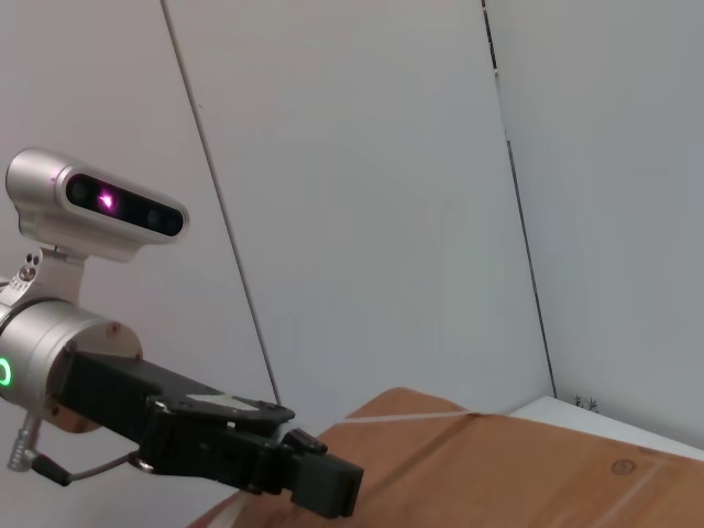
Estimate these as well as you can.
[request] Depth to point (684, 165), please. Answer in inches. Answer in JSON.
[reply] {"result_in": 27.2}
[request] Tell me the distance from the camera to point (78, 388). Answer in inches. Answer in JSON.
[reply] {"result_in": 15.0}
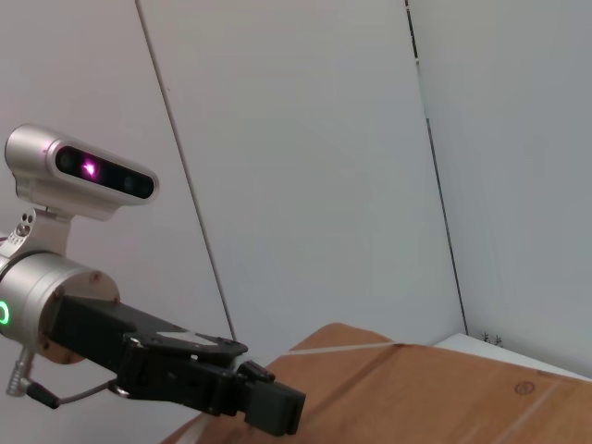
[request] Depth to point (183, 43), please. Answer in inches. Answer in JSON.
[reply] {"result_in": 27.2}
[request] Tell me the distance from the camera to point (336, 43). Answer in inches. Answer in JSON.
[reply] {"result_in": 31.6}
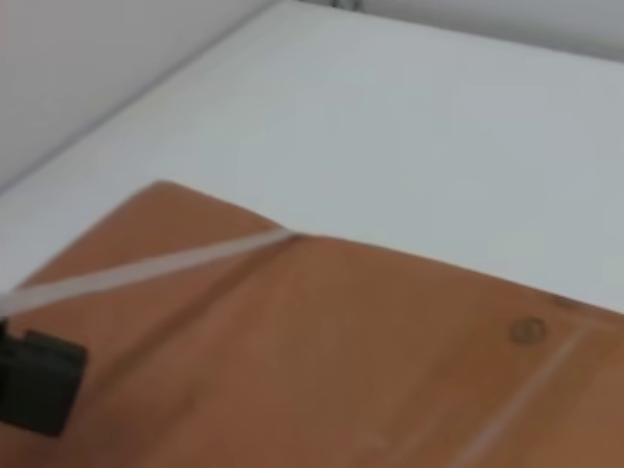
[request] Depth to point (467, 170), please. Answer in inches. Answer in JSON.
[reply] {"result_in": 26.3}
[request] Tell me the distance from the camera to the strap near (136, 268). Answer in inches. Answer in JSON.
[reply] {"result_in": 25.9}
